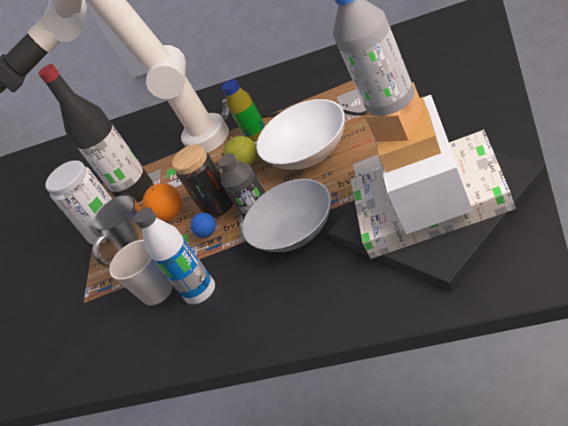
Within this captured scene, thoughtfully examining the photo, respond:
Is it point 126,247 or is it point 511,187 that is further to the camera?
point 126,247

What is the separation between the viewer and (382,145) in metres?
1.08

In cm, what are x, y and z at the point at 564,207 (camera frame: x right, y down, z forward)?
(76.5, -1.6, 221.7)

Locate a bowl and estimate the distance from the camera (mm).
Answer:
(287, 216), 1324 mm

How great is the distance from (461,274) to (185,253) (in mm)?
409

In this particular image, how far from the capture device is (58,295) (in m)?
1.44

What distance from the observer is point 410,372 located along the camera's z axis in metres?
2.05

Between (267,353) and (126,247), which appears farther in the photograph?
(126,247)

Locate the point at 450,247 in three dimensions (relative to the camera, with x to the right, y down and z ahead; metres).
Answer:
(0.228, 0.047, 1.110)

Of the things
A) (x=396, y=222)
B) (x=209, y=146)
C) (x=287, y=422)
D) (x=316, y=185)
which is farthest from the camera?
(x=287, y=422)

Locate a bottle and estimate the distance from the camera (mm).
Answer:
[98,139], 1444 mm

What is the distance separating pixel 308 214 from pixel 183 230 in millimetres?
246

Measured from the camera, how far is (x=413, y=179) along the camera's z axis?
1057 mm

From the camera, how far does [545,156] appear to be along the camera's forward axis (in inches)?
93.70

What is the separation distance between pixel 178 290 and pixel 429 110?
18.44 inches

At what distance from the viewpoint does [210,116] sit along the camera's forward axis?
1.58m

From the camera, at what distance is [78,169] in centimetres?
142.3

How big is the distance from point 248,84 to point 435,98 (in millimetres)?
448

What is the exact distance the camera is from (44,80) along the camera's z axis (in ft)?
4.54

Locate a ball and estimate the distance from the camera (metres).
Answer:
[203,225], 1.350 metres
